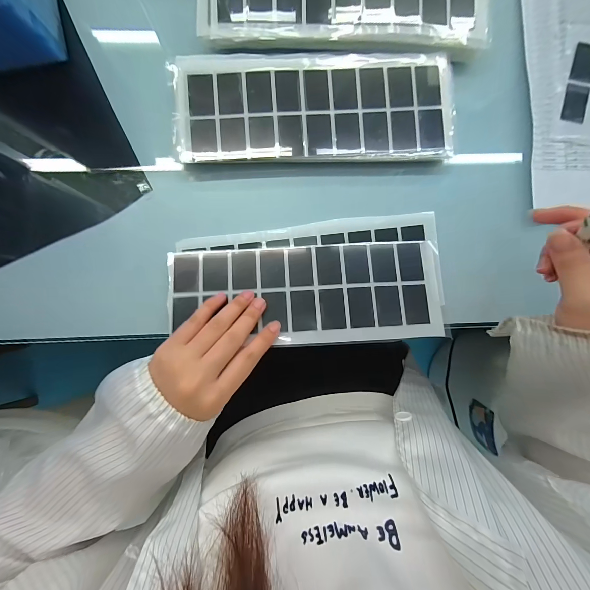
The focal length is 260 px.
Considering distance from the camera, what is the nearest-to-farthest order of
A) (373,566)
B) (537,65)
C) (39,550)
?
1. (373,566)
2. (39,550)
3. (537,65)

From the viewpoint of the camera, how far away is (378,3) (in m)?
0.259

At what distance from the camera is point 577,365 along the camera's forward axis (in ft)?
0.668

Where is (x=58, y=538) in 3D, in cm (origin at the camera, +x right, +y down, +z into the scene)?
(-18.6, 19.2, 20.8)

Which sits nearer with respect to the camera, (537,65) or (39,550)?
(39,550)

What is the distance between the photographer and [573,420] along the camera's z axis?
227 mm

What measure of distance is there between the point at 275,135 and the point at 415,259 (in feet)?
0.627

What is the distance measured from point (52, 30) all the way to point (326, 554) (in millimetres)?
507

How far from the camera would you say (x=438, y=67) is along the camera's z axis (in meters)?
0.272

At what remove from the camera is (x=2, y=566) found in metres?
0.207

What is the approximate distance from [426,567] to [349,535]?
0.050 m

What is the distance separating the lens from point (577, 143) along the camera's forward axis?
289 millimetres

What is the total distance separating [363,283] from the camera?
0.270 meters

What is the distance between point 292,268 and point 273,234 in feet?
0.139

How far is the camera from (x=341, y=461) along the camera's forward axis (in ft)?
0.780

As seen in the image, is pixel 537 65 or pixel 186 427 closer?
pixel 186 427

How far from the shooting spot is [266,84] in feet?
0.867

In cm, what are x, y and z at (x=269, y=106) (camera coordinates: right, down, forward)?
(-2.6, -18.9, 26.5)

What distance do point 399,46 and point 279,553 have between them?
17.77 inches

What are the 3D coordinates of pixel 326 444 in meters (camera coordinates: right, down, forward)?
(0.032, 0.152, 0.268)

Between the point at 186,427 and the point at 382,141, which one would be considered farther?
the point at 382,141

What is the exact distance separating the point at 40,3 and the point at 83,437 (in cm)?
39.7

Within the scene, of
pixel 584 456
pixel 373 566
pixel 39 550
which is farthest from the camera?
pixel 584 456
